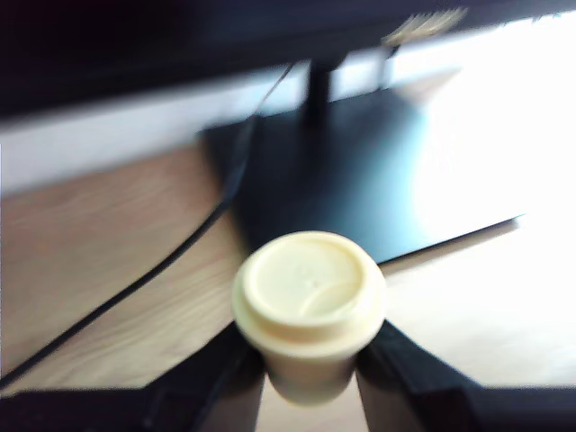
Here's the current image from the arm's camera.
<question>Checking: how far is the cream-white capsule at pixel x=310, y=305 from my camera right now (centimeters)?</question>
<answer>8.6 cm.</answer>
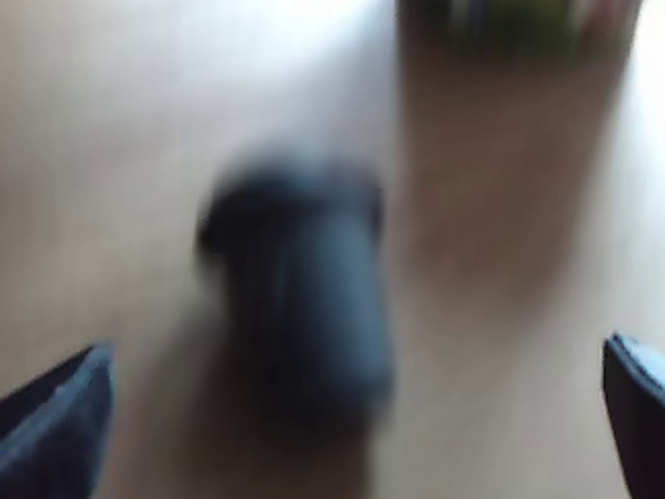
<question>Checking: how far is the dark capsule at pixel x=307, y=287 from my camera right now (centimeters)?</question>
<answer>16.9 cm.</answer>
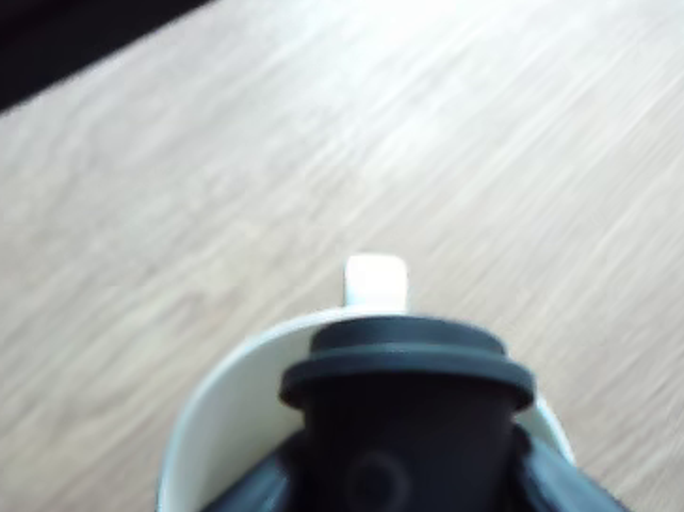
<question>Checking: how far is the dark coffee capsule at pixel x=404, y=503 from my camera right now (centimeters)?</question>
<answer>10.5 cm.</answer>
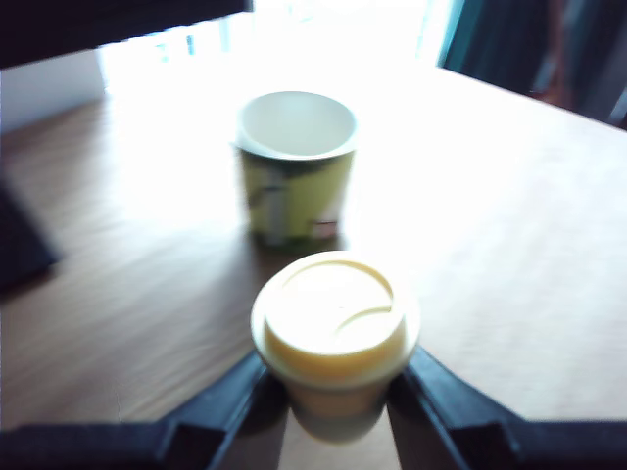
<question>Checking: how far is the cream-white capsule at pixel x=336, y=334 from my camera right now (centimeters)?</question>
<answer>8.8 cm.</answer>
